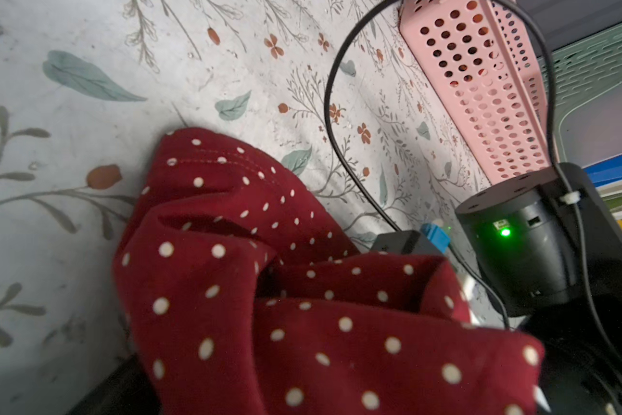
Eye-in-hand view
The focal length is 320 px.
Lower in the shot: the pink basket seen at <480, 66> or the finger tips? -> the finger tips
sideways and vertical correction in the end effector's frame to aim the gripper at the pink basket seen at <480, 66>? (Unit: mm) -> right: 189 mm, then up: 36 mm
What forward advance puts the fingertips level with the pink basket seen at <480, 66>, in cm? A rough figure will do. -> 29 cm
